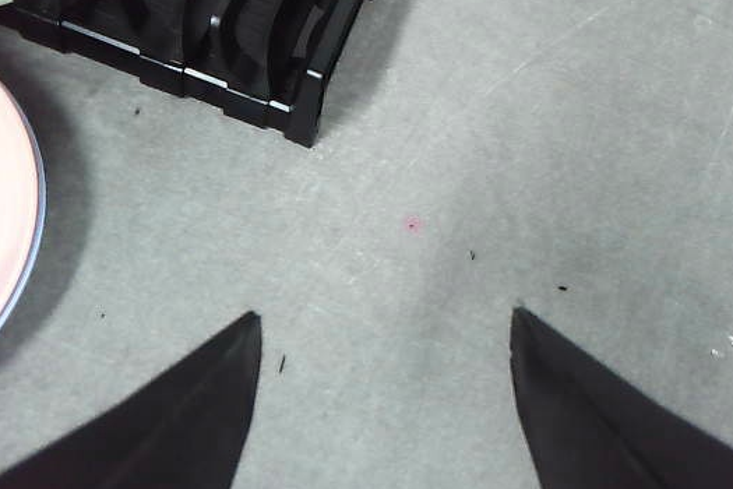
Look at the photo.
- the rack at pixel (222, 2) left-right relation to gripper: left
- forward reach from the fingertips to the rack at pixel (222, 2): 7.3 in
- hand-cam up/down offset from the tool axis to the rack at pixel (222, 2): up 1.7 in
